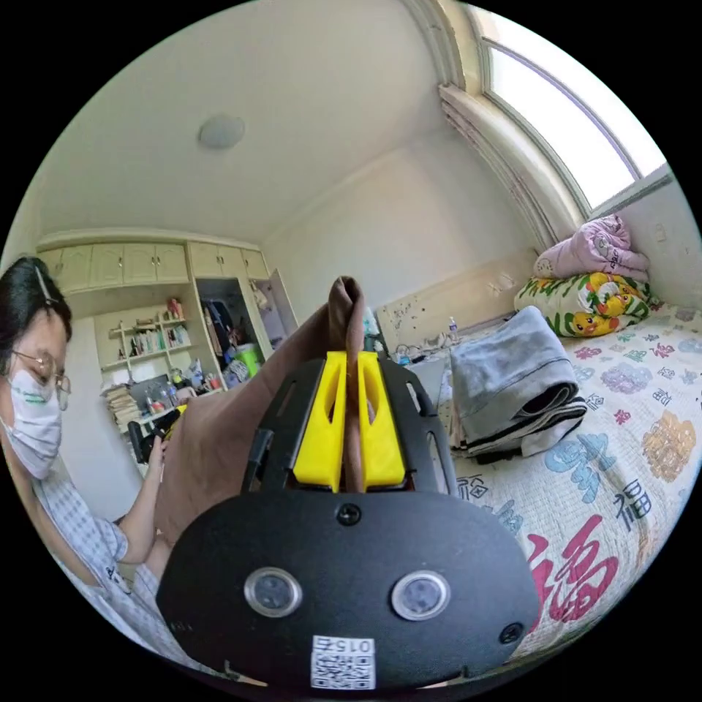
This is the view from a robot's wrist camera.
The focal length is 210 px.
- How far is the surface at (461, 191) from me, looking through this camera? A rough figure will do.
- approximately 6 feet
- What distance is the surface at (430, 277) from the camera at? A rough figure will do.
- approximately 7 feet
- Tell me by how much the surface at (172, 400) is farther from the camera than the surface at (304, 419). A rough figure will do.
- approximately 5 feet
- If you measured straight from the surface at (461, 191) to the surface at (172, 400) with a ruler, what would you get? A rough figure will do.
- approximately 13 feet
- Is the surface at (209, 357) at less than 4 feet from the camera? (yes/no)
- no
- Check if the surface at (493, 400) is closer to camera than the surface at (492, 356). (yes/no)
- yes
